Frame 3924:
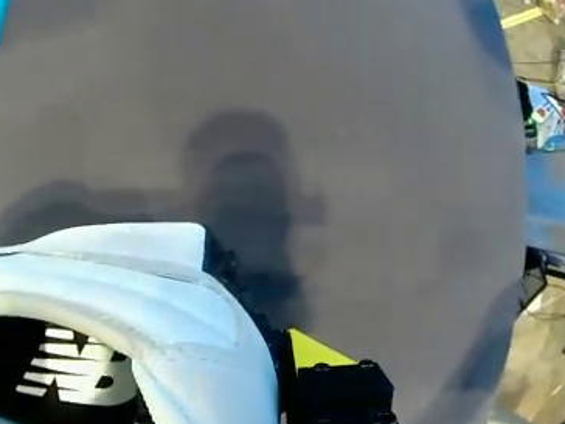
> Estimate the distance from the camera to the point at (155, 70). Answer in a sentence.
The scene depth at the point at (155, 70) is 10.8 inches.
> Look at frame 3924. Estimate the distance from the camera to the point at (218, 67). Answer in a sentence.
From where the picture was taken, the point at (218, 67) is about 11.0 inches away.
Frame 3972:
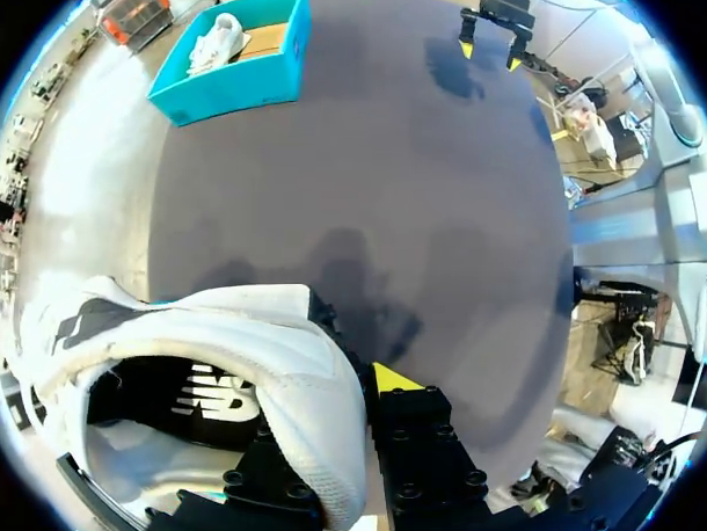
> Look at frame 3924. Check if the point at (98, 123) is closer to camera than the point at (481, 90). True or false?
True.
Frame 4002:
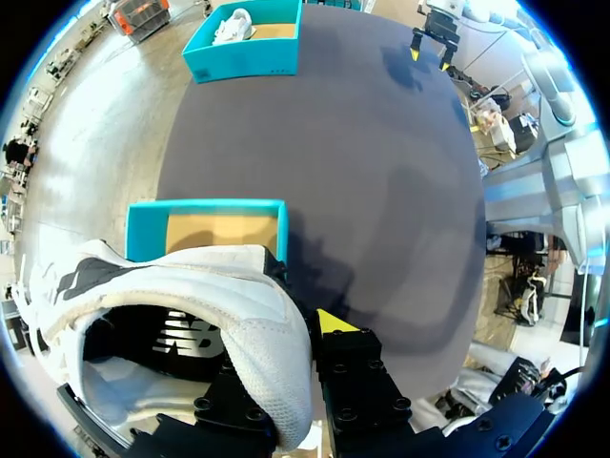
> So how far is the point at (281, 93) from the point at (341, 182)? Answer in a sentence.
The distance from the point at (281, 93) to the point at (341, 182) is 11.4 inches.
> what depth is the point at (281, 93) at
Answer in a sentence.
Seen from the camera, the point at (281, 93) lies at a depth of 17.1 inches.
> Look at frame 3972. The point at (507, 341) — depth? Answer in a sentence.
The point at (507, 341) appears at a camera distance of 16.1 inches.
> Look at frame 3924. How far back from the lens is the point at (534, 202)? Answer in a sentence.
The point at (534, 202) sits 22.5 inches from the camera.
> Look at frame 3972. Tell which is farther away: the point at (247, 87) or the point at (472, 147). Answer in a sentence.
For the point at (247, 87) versus the point at (472, 147), the deeper object is the point at (472, 147).
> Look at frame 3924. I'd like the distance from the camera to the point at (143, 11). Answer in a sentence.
The image puts the point at (143, 11) at a depth of 10.5 inches.
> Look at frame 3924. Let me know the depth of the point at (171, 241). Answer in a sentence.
Seen from the camera, the point at (171, 241) lies at a depth of 4.8 inches.
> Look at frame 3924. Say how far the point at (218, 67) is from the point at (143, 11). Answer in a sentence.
The 3D distance between the point at (218, 67) and the point at (143, 11) comes to 4.2 inches.
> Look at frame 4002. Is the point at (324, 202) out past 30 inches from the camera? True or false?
False.
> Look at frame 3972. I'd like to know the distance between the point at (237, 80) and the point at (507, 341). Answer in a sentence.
The Euclidean distance from the point at (237, 80) to the point at (507, 341) measures 28.3 inches.
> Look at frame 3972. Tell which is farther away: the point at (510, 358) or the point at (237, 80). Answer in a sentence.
Of the two, the point at (510, 358) and the point at (237, 80), the farther is the point at (510, 358).
